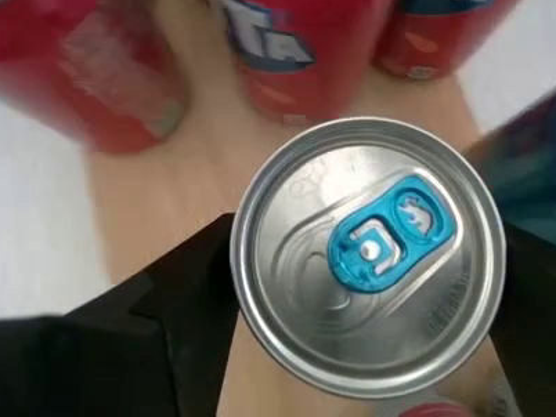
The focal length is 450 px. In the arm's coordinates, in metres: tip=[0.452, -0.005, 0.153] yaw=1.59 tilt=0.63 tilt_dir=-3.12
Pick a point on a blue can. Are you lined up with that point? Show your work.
Blue can: pixel (368, 245)
Spot straight below the gripper: (356, 245)
Gap right in the image ≈ 0.000 m
Gap up in the image ≈ -0.003 m
Image right, in the arm's axes = (cos(yaw), sin(yaw)) = (cos(1.59), sin(1.59)) = (-0.019, 1.000)
Image up, in the arm's axes = (-sin(yaw), cos(yaw)) = (-1.000, -0.019)
Move = gap right * image right + gap up * image up = 0.000 * (-0.019, 1.000) + (-0.003) * (-1.000, -0.019) = (0.003, 0.000) m
New position = tip + move = (0.452, -0.005) + (0.003, 0.000) = (0.455, -0.005) m
Distance to move = sqrt(0.003^2 + 0.000^2) = 0.003 m
Lined up (within 0.02 m)? 0.003 < 0.02, so yes
